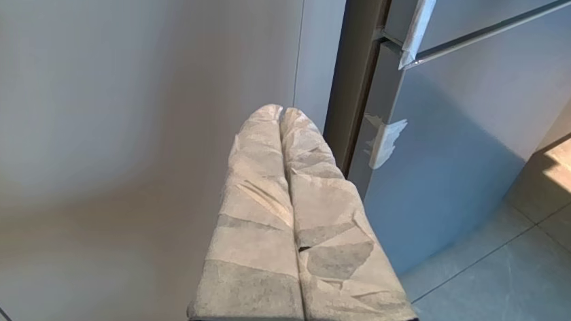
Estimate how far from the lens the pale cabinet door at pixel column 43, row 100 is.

398 millimeters.

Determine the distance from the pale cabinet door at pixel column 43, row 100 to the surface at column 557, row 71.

906 millimeters.

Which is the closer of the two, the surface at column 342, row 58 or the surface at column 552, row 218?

The surface at column 342, row 58.

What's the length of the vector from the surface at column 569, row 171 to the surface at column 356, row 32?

1337 millimeters.

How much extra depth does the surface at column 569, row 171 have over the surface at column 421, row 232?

535 millimeters.

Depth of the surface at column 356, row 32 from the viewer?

625 millimeters.

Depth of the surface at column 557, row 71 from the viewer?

902 millimeters.

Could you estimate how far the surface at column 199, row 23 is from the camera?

452 millimeters.

